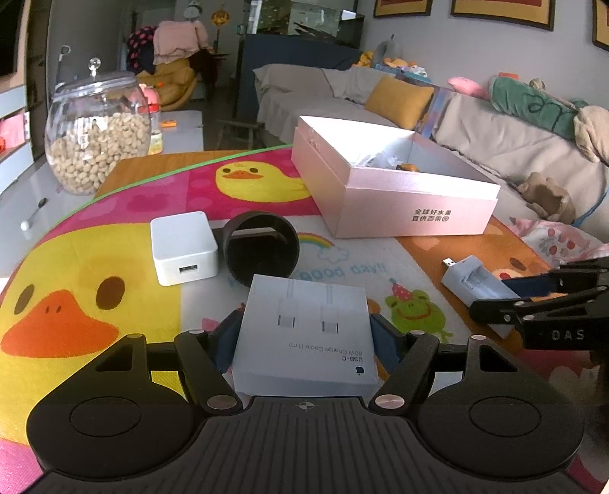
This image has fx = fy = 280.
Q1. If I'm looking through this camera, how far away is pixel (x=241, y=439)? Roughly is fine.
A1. Its depth is about 2 inches.

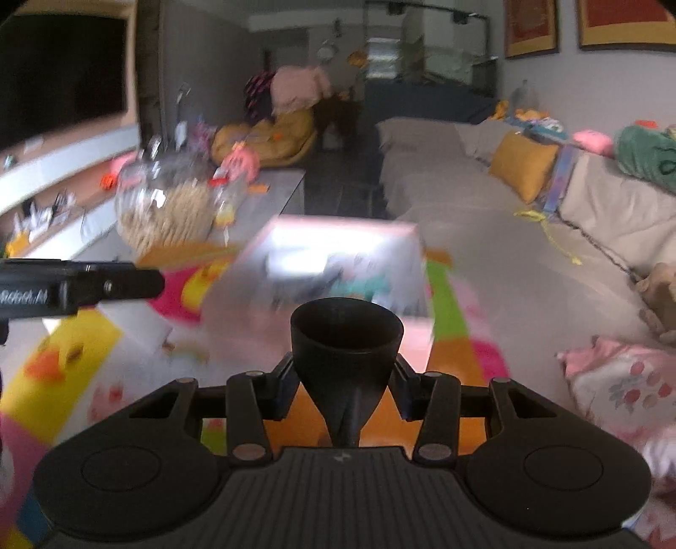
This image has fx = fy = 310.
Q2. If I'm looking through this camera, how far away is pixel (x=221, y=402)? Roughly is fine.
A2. Its depth is about 3 inches.

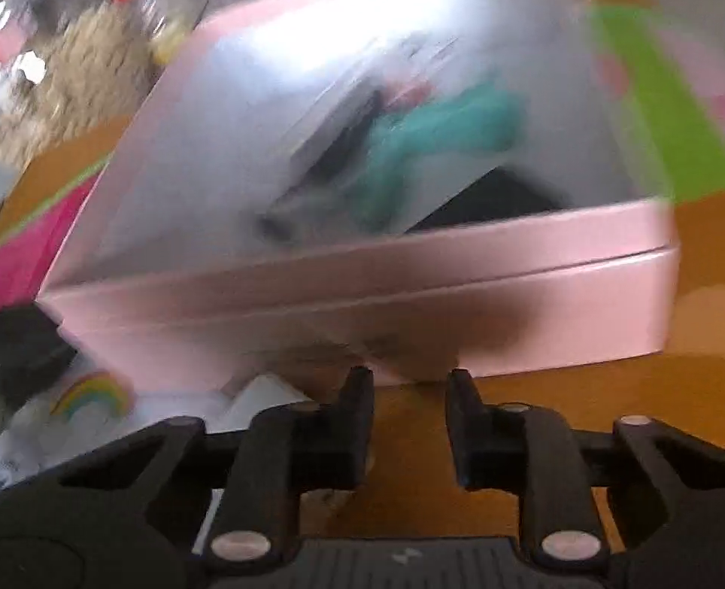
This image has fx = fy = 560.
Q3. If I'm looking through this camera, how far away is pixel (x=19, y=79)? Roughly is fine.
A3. Its depth is about 22 inches.

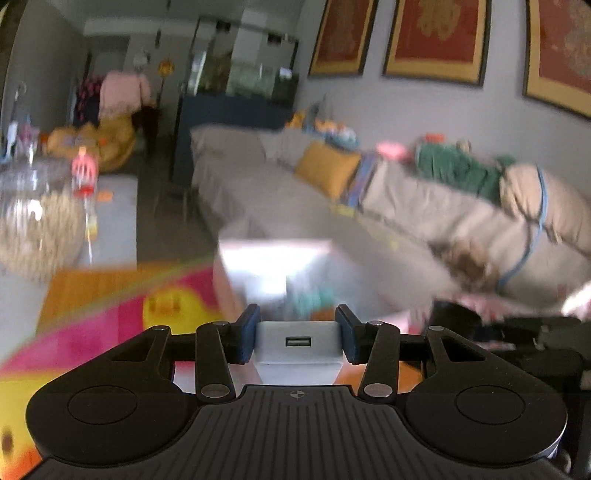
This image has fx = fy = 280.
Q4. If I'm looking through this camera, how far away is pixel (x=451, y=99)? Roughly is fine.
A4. Its depth is about 43 inches.

